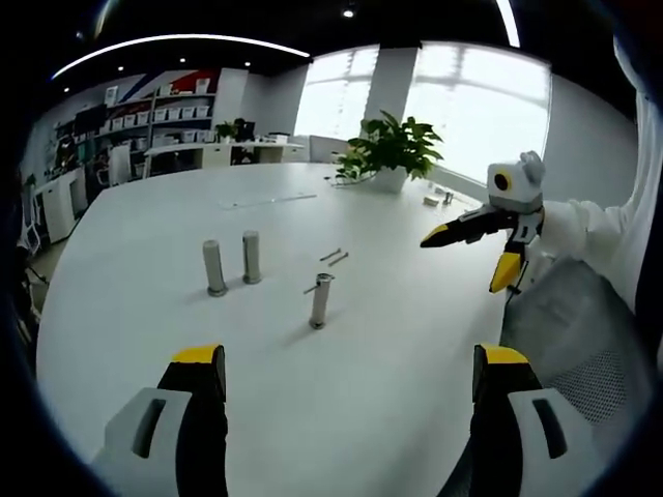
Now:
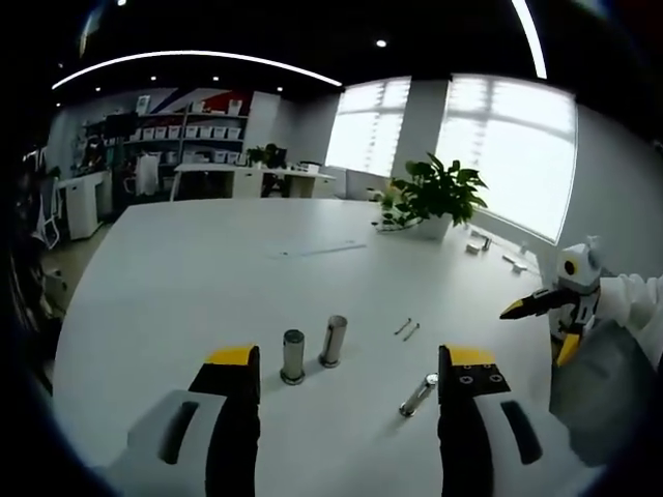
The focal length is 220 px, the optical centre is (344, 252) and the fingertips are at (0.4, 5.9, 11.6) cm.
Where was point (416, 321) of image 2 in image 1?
[346, 250]
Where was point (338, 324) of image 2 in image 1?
[251, 236]
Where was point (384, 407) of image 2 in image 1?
[290, 318]
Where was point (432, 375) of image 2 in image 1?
[325, 275]
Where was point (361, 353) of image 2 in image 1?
[283, 274]
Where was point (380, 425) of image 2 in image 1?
[285, 332]
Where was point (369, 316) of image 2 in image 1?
[300, 246]
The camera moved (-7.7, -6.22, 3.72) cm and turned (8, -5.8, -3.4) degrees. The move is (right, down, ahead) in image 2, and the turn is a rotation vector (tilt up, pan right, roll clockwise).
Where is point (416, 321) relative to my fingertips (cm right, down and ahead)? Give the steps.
Same point in image 1: (346, 250)
Lens distortion: too large to triangulate
Depth by eye: about 34.1 cm
Right of the camera: about 12.0 cm
Down from the camera: about 11.5 cm
Offset = (right, down, depth) - fingertips = (12.0, 11.5, 34.1) - (0.4, 5.9, 11.6) = (11.6, 5.6, 22.5) cm
Between the fingers? no
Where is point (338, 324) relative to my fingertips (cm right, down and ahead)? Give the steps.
Same point in image 1: (251, 236)
Lens distortion: too large to triangulate
Depth by eye: about 21.0 cm
Right of the camera: about -0.7 cm
Down from the camera: about 7.2 cm
Offset = (right, down, depth) - fingertips = (-0.7, 7.2, 21.0) - (0.4, 5.9, 11.6) = (-1.1, 1.3, 9.4) cm
Between the fingers? no
